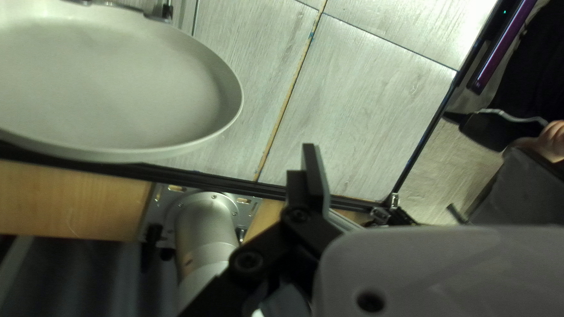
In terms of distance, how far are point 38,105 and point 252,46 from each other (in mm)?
276

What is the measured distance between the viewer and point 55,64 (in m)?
0.297

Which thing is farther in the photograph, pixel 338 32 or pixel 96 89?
pixel 338 32

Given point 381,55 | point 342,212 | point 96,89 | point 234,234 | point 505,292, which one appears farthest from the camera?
point 342,212

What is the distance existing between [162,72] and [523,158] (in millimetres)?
341

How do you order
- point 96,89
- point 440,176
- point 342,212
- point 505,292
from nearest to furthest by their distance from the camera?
point 505,292
point 96,89
point 342,212
point 440,176

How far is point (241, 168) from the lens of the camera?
541 millimetres

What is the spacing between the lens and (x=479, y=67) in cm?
58.8

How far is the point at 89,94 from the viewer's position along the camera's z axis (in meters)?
0.289

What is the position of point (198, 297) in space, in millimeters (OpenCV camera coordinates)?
(-23, 39, 88)

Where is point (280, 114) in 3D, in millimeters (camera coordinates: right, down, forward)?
(0, -73, 516)

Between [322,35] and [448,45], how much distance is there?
24.3 cm

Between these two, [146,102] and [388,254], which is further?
[146,102]

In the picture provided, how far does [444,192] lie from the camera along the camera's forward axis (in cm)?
155.9

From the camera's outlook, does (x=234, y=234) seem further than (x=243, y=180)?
No

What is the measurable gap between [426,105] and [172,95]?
0.472 metres

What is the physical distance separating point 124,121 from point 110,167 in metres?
0.212

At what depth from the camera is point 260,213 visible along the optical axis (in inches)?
23.67

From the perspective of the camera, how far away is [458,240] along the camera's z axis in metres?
0.077

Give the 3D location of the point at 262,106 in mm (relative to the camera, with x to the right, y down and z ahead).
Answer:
(-28, -82, 499)

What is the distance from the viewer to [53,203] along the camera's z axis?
18.53 inches

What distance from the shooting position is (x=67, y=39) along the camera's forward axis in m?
0.329

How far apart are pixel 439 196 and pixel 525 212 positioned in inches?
62.53
